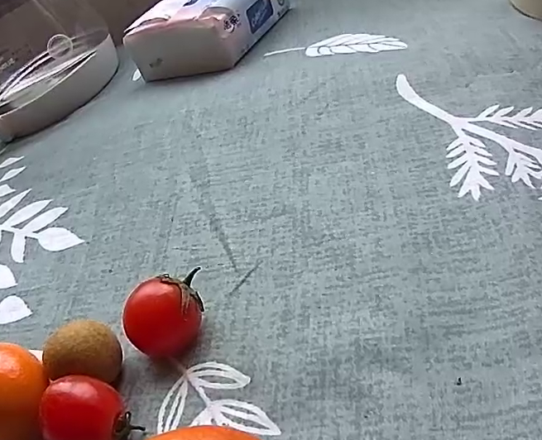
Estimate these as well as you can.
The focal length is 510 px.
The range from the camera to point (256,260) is 20.0 cm.
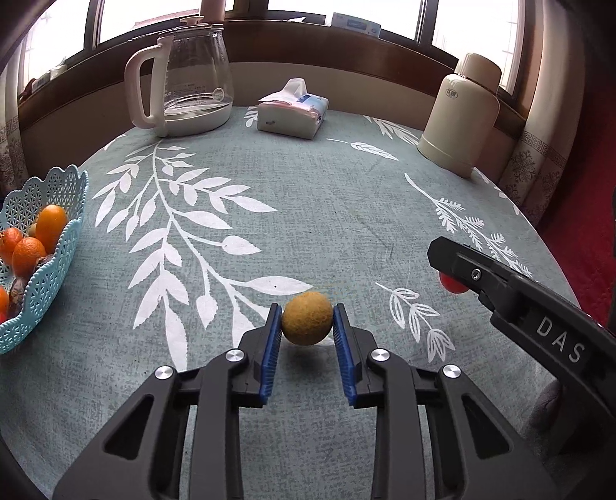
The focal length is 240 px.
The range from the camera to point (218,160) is 25.0 cm.
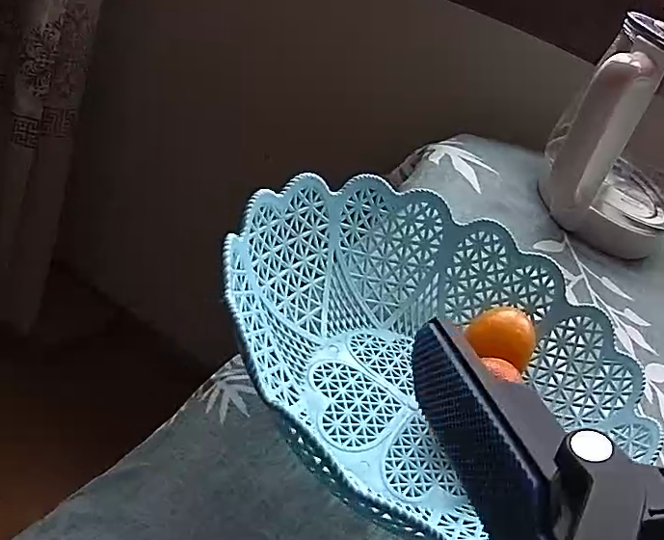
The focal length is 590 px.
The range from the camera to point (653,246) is 49.7 cm.
